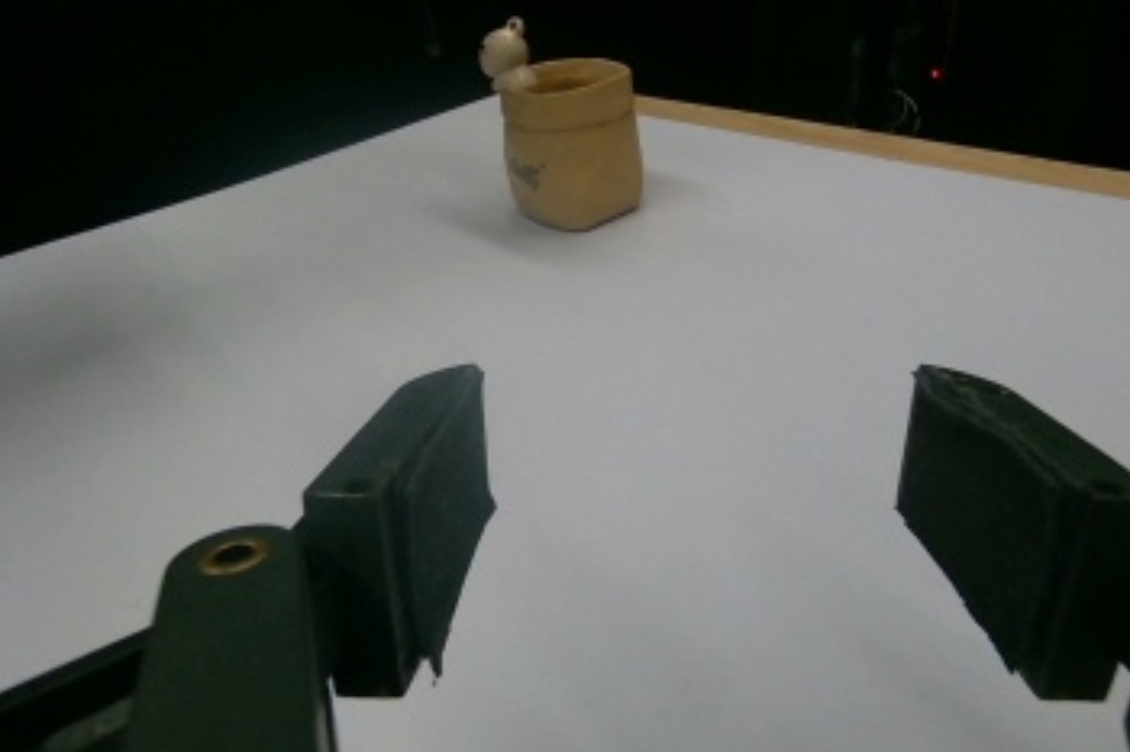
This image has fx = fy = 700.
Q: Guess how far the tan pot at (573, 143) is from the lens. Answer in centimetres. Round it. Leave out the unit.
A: 37
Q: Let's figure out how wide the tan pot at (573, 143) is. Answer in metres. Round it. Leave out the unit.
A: 0.07
